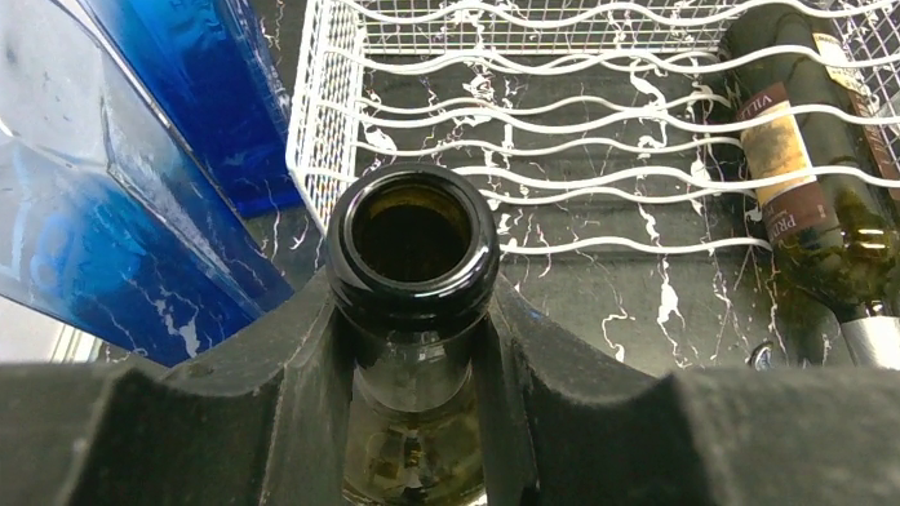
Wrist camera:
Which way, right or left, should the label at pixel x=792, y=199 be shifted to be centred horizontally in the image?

Left.

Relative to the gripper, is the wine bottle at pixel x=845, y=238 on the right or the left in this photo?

Right.

